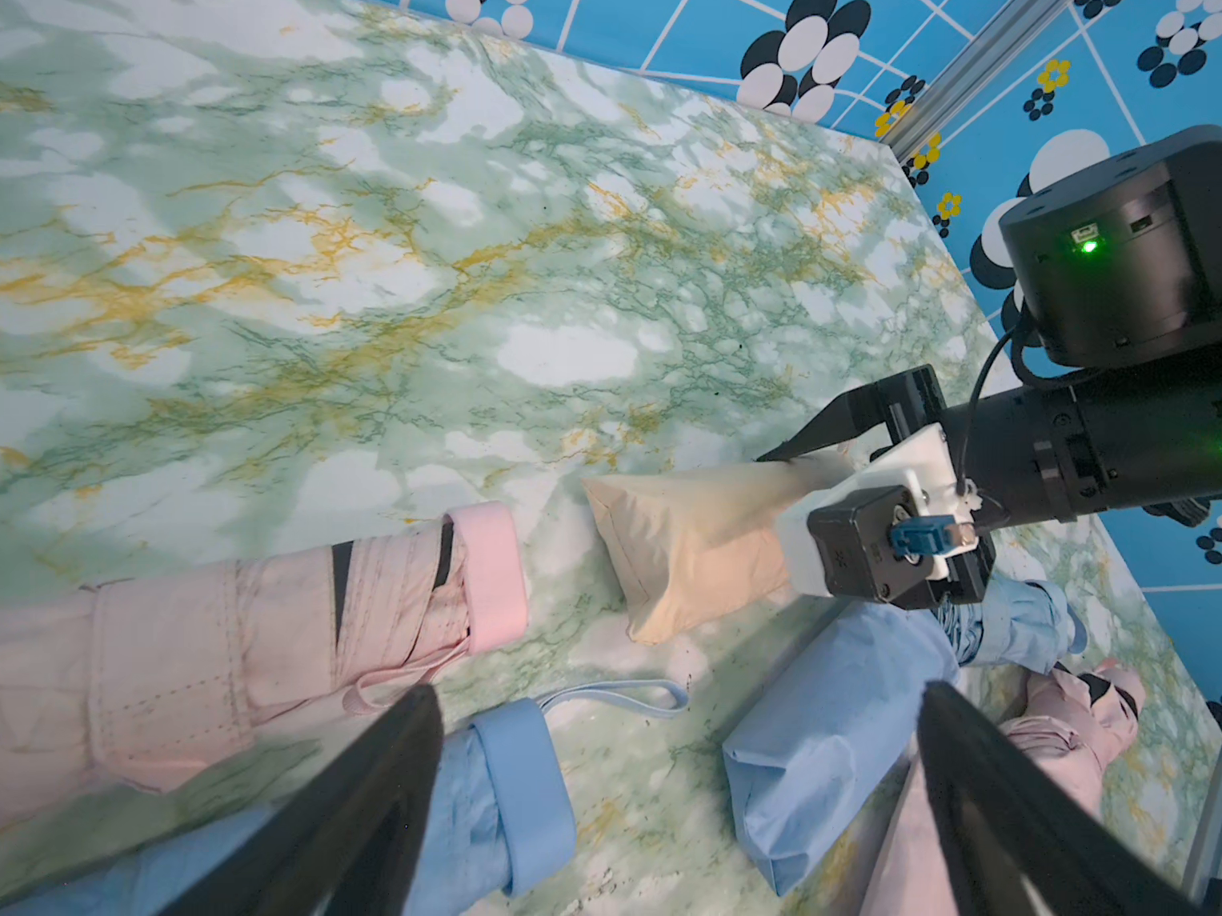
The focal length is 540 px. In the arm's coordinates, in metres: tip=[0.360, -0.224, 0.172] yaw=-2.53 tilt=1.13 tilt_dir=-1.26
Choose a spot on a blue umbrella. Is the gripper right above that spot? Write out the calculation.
Blue umbrella: pixel (508, 787)
Where the gripper would land: (475, 745)
Error right in the picture: about 0.012 m
Error up in the picture: about -0.012 m
Picture right, in the arm's axes = (cos(yaw), sin(yaw)) = (cos(-2.53), sin(-2.53)) = (-0.819, -0.574)
Picture up, in the arm's axes = (-sin(yaw), cos(yaw)) = (0.574, -0.819)
Move = error right * picture right + error up * picture up = 0.012 * (-0.819, -0.574) + (-0.012) * (0.574, -0.819) = (-0.017, 0.003) m
Target = tip + move = (0.360, -0.224) + (-0.017, 0.003) = (0.343, -0.221) m
Distance to move = sqrt((-0.017)^2 + 0.003^2) = 0.017 m
Lined up (within 0.02 m)? 0.017 < 0.02, so yes
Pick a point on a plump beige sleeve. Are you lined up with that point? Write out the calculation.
Plump beige sleeve: pixel (689, 537)
Where the gripper would land: (475, 745)
Error right in the picture: about 0.074 m
Error up in the picture: about 0.076 m
Picture right, in the arm's axes = (cos(yaw), sin(yaw)) = (cos(-2.53), sin(-2.53)) = (-0.819, -0.574)
Picture up, in the arm's axes = (-sin(yaw), cos(yaw)) = (0.574, -0.819)
Move = error right * picture right + error up * picture up = 0.074 * (-0.819, -0.574) + 0.076 * (0.574, -0.819) = (-0.017, -0.105) m
Target = tip + move = (0.360, -0.224) + (-0.017, -0.105) = (0.343, -0.329) m
Distance to move = sqrt((-0.017)^2 + (-0.105)^2) = 0.106 m
Lined up (within 0.02 m)? 0.106 >= 0.02, so no
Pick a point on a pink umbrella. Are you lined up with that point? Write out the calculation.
Pink umbrella: pixel (250, 620)
Where the gripper would land: (475, 745)
Error right in the picture: about -0.077 m
Error up in the picture: about 0.028 m
Picture right, in the arm's axes = (cos(yaw), sin(yaw)) = (cos(-2.53), sin(-2.53)) = (-0.819, -0.574)
Picture up, in the arm's axes = (-sin(yaw), cos(yaw)) = (0.574, -0.819)
Move = error right * picture right + error up * picture up = -0.077 * (-0.819, -0.574) + 0.028 * (0.574, -0.819) = (0.079, 0.021) m
Target = tip + move = (0.360, -0.224) + (0.079, 0.021) = (0.439, -0.203) m
Distance to move = sqrt(0.079^2 + 0.021^2) = 0.082 m
Lined up (within 0.02 m)? 0.082 >= 0.02, so no
